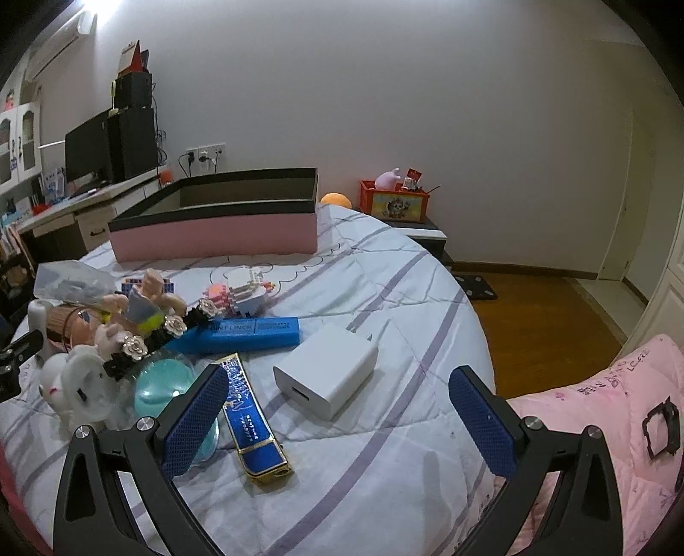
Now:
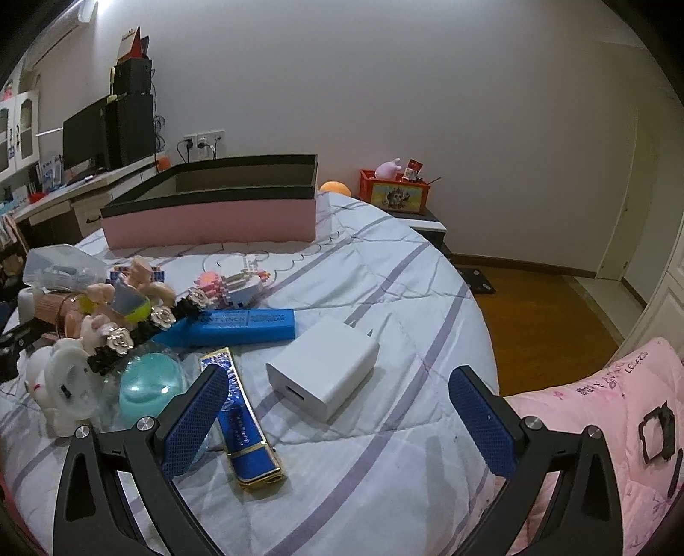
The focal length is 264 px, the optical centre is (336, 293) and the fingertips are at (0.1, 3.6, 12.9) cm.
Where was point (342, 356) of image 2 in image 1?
[343, 359]
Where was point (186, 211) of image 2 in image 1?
[191, 226]
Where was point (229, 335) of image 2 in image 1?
[238, 342]
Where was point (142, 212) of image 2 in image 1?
[149, 226]
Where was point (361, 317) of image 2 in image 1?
[361, 324]
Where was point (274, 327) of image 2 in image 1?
[280, 334]
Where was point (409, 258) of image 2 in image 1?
[407, 266]
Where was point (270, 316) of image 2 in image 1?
[276, 324]
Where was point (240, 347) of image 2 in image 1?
[248, 353]
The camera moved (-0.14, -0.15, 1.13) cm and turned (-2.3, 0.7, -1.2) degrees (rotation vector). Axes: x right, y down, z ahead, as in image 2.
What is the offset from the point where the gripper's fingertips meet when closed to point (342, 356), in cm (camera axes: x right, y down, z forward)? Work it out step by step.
Match in image 1: (343, 359)
Lens distortion: small
With the camera's turn undone = (343, 359) rotated by (2.3, -0.7, 1.2) degrees = (338, 348)
Disparity in y = 348 - 356 = -8 px, too small to triangulate
Depth by eye ≈ 12.9 cm
Right of the camera = (x - centre x) * depth / focal length = (342 - 336) * 12.9 / 264 = 0.3 cm
Down from the camera = (y - centre y) * depth / focal length = (356 - 293) * 12.9 / 264 = 3.1 cm
From the fingertips = (right, down, depth) - fingertips = (0.3, 3.1, 12.9) - (0.1, 3.6, 12.9) = (0.2, -0.5, 0.0) cm
Would the fingertips close on that exact spot? yes
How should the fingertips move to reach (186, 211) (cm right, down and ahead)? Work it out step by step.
Match in image 1: (191, 226)
Lens distortion: too large to triangulate
Depth by eye ≈ 23.4 cm
Right of the camera ≈ -15.7 cm
Down from the camera ≈ -8.5 cm
From the fingertips = (right, down, depth) - fingertips = (-15.7, -8.5, 23.4) - (0.1, 3.6, 12.9) = (-15.8, -12.1, 10.5) cm
Would the fingertips close on that exact spot? no
